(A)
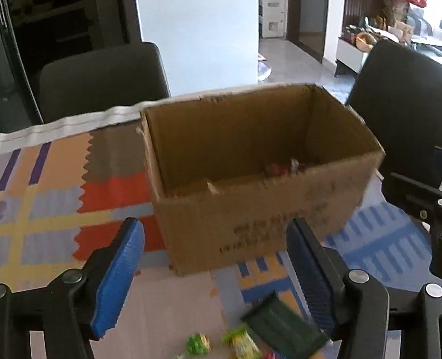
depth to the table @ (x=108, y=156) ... 19.4 in
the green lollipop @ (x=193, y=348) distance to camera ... 9.5 in
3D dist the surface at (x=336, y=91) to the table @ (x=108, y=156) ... 87.2 in
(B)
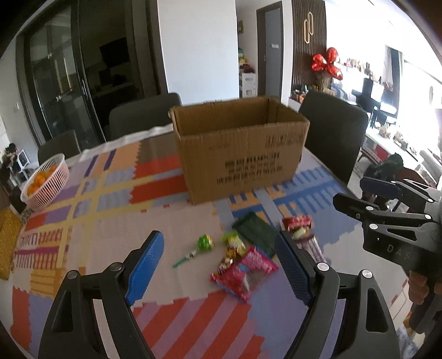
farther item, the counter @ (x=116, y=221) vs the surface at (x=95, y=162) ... the surface at (x=95, y=162)
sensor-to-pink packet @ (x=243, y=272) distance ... 8.5 in
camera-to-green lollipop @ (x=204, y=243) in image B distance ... 9.8 in
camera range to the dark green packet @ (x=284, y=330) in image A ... 10.3 in
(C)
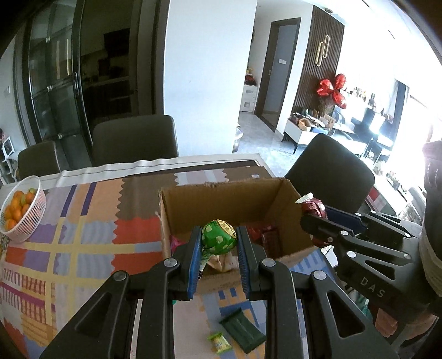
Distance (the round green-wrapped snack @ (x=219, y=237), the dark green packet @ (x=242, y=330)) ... 10.0 in
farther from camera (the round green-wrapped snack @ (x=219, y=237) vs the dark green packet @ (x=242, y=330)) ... the dark green packet
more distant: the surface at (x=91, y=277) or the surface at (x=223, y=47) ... the surface at (x=223, y=47)
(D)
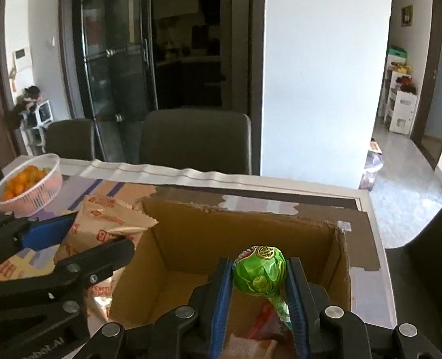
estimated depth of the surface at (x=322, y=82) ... 43.0 in
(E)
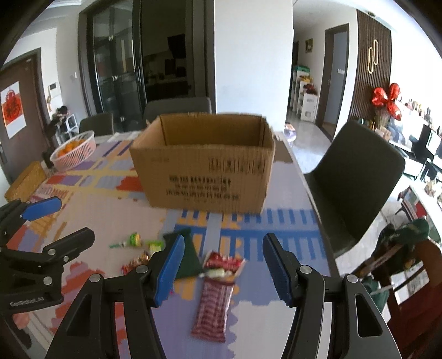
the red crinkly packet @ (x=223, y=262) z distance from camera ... 9.4 in
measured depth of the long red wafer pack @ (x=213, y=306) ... 7.6 in
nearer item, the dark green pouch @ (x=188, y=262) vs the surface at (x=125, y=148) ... the dark green pouch @ (x=188, y=262)
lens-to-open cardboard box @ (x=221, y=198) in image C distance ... 12.0 in
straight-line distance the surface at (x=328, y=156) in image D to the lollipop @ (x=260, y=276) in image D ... 52.2 in
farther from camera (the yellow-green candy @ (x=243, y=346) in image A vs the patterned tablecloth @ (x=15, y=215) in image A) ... the patterned tablecloth
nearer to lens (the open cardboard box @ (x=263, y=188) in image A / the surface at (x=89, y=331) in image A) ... the surface at (x=89, y=331) in image A
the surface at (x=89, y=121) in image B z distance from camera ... 46.6 in
